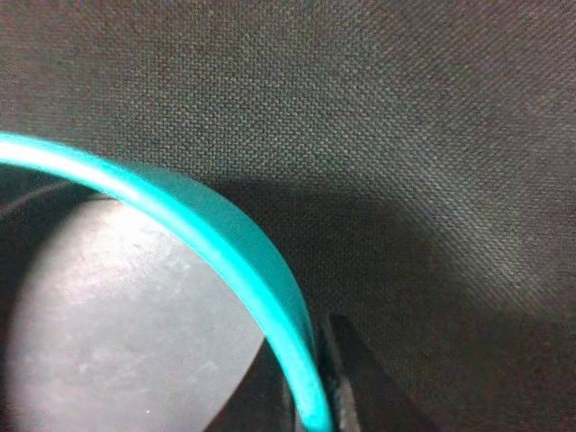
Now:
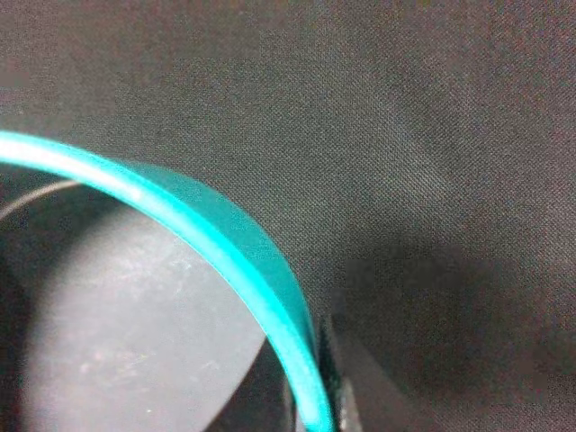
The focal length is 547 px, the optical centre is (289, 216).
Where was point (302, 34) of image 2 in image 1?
[315, 54]
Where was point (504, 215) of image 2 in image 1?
out of view
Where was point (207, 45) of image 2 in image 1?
[151, 69]
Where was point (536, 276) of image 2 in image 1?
out of view
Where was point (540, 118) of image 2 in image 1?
out of view
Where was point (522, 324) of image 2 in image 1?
out of view
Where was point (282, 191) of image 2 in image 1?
hidden
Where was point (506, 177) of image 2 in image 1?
out of view
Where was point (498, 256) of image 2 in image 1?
out of view
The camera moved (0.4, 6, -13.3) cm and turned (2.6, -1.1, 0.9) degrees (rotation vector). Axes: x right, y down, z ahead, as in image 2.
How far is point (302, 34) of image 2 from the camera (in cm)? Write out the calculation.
Match in image 1: (315, 54)
Lens distortion: small
With the camera's turn undone = (315, 54) rotated by (-2.6, 1.1, -0.9) degrees = (323, 80)
Shift in y = 80 - 34 = 46 px
Pixels from centre = 80 - 216 = -136 px
Depth = (focal length × move down - pixels from centre × move ahead) / shift = (547 × 6 - (-136) × (-13.3)) / 46 = (3282 - 1808.8) / 46 = 1473.2 / 46 = 32.0 cm
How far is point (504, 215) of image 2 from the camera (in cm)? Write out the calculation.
Match in image 1: out of view, so can't triangulate
Depth ≈ 33.5 cm
